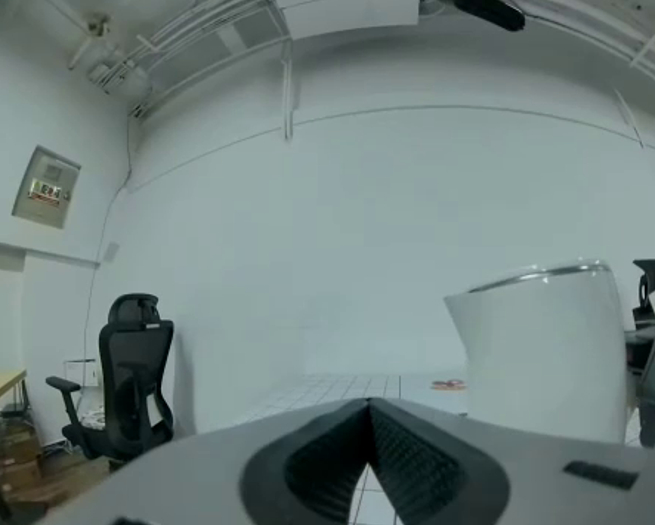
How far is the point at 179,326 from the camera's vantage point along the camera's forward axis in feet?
3.69

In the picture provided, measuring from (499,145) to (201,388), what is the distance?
1.95 metres

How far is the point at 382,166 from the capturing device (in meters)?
0.97

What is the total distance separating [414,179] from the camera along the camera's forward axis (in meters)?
0.92

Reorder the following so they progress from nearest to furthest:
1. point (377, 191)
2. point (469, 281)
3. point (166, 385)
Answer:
point (469, 281)
point (377, 191)
point (166, 385)

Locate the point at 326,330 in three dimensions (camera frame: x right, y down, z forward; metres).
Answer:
(-0.010, 0.281, 0.896)

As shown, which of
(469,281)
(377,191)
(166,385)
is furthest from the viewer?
(166,385)

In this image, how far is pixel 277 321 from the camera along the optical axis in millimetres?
965

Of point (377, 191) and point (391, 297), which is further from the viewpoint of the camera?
point (377, 191)

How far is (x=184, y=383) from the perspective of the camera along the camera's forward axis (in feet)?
3.48

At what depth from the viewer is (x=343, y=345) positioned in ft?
2.83

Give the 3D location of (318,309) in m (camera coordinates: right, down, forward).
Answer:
(-0.040, 0.197, 0.922)

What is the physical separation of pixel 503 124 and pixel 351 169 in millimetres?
832

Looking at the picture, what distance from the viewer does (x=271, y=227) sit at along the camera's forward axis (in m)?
1.07

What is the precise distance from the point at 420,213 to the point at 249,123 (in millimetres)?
1150

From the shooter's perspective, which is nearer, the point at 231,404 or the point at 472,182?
the point at 472,182

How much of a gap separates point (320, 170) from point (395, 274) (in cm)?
60.9

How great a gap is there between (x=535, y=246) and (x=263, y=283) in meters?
1.23

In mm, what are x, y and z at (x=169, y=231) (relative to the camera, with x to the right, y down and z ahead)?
(-976, -209, 1279)

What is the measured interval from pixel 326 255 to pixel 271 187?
1.543ft

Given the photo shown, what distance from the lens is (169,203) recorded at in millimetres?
1335

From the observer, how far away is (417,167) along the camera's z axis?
0.93 meters

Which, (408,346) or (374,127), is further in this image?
(374,127)
